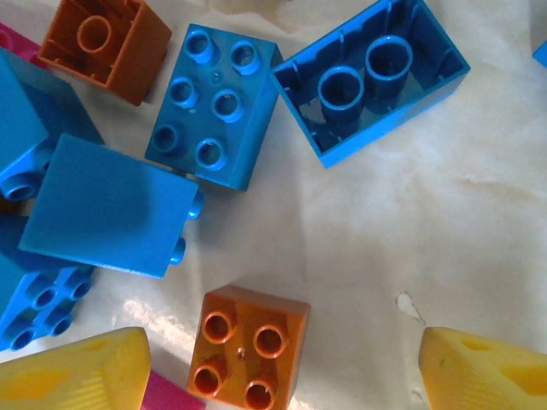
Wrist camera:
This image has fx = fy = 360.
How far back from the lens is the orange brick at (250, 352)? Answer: 11 cm
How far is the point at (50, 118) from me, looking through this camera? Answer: 12 cm
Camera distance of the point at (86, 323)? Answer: 14 cm
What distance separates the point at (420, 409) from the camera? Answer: 11 cm
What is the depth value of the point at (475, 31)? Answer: 12 cm
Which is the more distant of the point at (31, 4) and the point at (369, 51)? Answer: The point at (31, 4)
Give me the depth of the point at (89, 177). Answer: 10 cm
